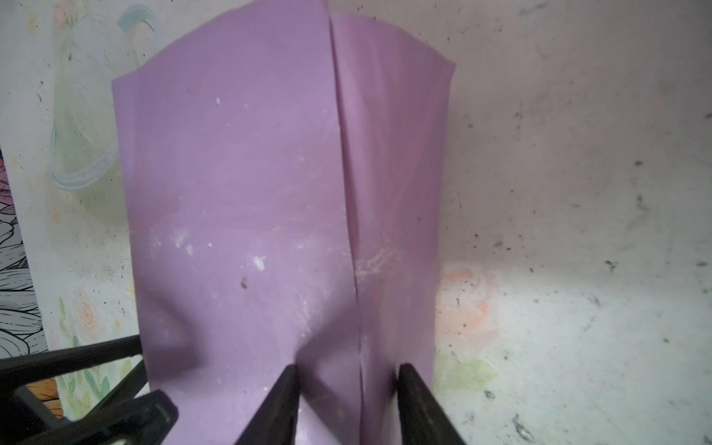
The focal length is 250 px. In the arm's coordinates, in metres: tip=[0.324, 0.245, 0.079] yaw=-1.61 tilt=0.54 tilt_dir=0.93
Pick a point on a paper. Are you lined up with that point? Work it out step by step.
Paper: pixel (233, 133)
Spot straight below the gripper: (346, 378)
Gap right in the image ≈ -0.039 m
Gap up in the image ≈ 0.085 m
Image right, in the arm's axes = (cos(yaw), sin(yaw)) = (cos(-1.61), sin(-1.61)) = (-0.039, -0.999)
Image up, in the arm's axes = (-sin(yaw), cos(yaw)) = (0.999, -0.039)
Move = gap right × image right + gap up × image up = -0.039 × (-0.039, -0.999) + 0.085 × (0.999, -0.039) = (0.086, 0.036) m
New position = tip + move = (0.324, 0.245) + (0.086, 0.036) = (0.410, 0.281) m
Length of the move = √(0.086² + 0.036²) = 0.093 m
Lined up (within 0.02 m)? 0.093 ≥ 0.02, so no
